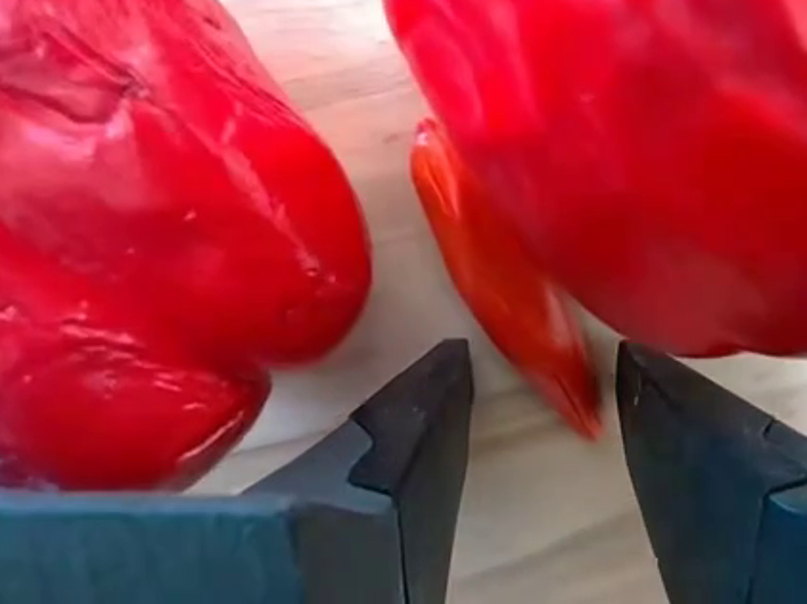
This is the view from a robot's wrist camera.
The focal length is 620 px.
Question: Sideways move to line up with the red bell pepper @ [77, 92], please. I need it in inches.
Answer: 2.0 inches to the left.

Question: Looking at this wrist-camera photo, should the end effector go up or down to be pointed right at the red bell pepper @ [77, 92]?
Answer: Up.

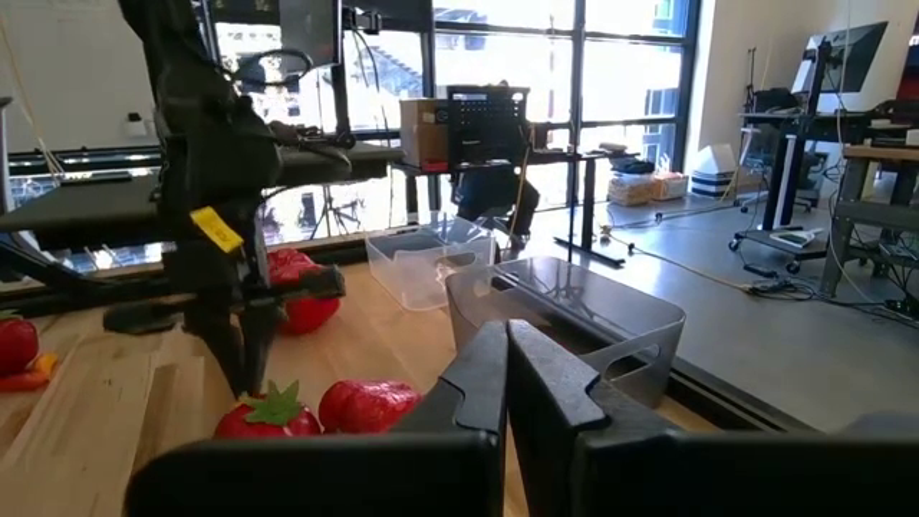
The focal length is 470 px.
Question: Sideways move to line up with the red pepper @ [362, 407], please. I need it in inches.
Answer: 3.2 inches to the left.

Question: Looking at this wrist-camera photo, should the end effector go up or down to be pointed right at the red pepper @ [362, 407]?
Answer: Down.

